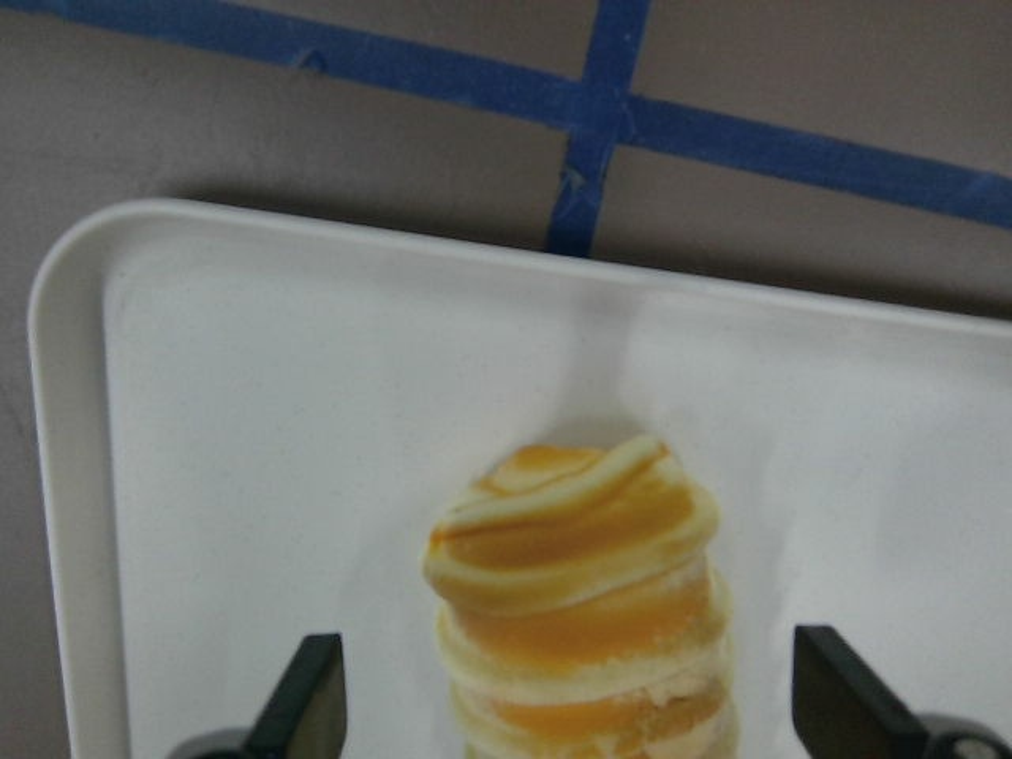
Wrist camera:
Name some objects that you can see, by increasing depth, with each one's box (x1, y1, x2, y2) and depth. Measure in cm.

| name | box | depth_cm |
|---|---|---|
| blue tape | [546, 0, 650, 258] | 14.5 |
| spiral cream pastry | [424, 435, 737, 759] | 14.8 |
| blue tape | [0, 0, 583, 130] | 15.0 |
| blue tape | [621, 96, 1012, 229] | 15.1 |
| white tray | [30, 201, 1012, 759] | 17.8 |

